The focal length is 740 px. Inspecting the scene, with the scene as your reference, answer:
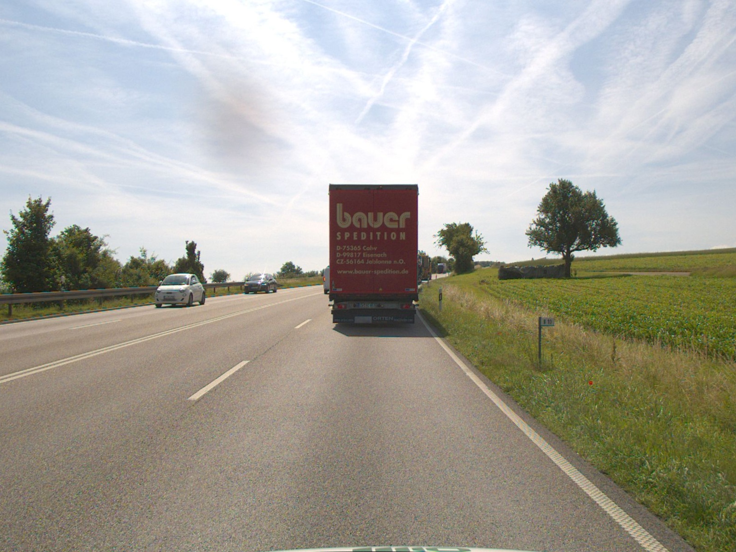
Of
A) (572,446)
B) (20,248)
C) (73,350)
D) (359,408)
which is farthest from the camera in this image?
(20,248)

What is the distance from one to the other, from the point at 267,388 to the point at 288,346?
596 cm

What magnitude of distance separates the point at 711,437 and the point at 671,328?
18.0m

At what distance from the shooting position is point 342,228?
2084cm

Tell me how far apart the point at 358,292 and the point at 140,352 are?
24.6 feet

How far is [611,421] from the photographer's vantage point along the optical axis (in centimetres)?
734

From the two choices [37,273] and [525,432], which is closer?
[525,432]

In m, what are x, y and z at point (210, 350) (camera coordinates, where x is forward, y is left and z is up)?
(15.07, 3.18, -1.43)

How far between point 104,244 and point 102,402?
3424 centimetres

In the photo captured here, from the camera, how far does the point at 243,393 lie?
31.1 feet

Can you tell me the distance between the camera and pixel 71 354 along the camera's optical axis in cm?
1442

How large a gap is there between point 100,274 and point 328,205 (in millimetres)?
22142

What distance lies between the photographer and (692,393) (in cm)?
936

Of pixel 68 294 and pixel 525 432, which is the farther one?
pixel 68 294

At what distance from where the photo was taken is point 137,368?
12202mm

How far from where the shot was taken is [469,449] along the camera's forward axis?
6.60 metres

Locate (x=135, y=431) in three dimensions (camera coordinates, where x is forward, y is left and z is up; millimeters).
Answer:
(7242, 2260, -1441)

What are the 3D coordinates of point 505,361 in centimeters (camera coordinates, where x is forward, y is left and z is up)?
(1239, -229, -136)

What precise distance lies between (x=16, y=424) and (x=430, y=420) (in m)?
4.24

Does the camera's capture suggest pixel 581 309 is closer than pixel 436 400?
No

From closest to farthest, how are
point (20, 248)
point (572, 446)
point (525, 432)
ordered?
point (572, 446) → point (525, 432) → point (20, 248)

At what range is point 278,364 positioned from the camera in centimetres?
1261

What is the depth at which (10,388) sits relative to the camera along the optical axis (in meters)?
10.1
